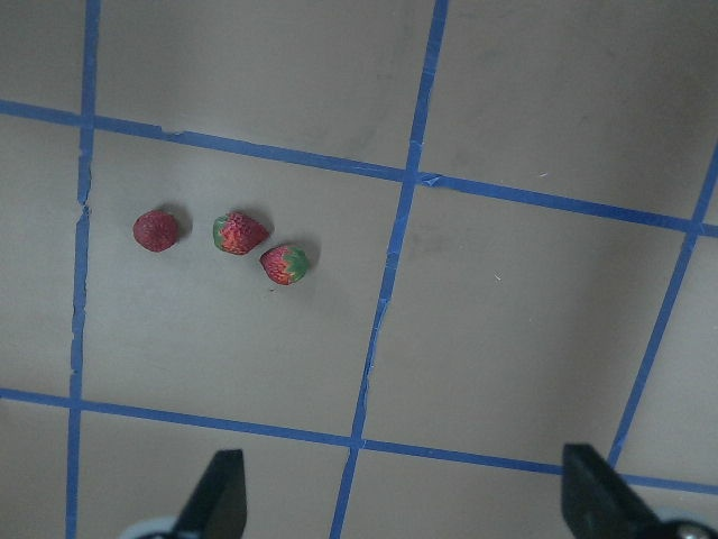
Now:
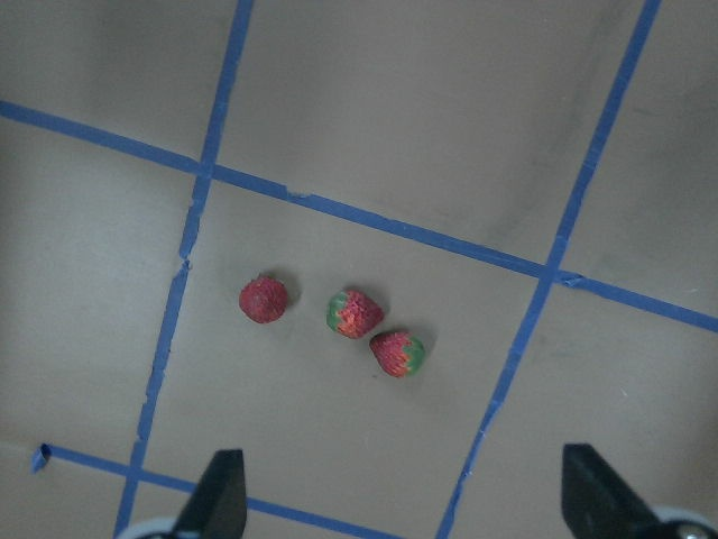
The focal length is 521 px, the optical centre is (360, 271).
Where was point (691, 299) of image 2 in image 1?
[543, 184]
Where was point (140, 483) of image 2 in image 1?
[82, 412]
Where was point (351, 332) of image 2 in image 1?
[234, 248]
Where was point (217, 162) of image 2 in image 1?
[96, 113]
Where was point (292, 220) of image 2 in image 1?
[172, 157]
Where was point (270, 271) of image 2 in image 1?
[161, 204]
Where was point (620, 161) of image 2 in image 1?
[456, 64]
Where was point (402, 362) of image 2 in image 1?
[283, 268]
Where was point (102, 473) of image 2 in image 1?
[48, 408]
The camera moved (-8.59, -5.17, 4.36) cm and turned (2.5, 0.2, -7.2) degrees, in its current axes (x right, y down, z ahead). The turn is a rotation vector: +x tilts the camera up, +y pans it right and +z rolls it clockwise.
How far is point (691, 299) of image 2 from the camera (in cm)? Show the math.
Match in image 1: (543, 184)
Lens distortion: small
Without the rotation = (543, 184) rotated by (-2.5, -0.2, 7.2) degrees = (548, 231)
Shift in x = 548 - 691 = -143 px
Pixels from centre = 548 - 360 = 188 px
Depth = (focal length * move right - pixels from centre * move ahead) / shift = (521 * (-8.59) - 188 * 4.36) / (-143) = (-4475.39 - 819.68) / (-143) = -5295.07 / (-143) = 37.0 cm
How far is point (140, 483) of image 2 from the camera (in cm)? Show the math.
Match in image 1: (82, 412)
Lens distortion: small
Without the rotation = (82, 412) rotated by (-2.5, -0.2, 7.2) degrees = (59, 400)
Shift in y = 400 - 483 = -83 px
Pixels from centre = 400 - 271 = 129 px
Depth = (focal length * move down - pixels from centre * move ahead) / shift = (521 * (-5.17) - 129 * 4.36) / (-83) = (-2693.57 - 562.44) / (-83) = -3256.01 / (-83) = 39.2 cm
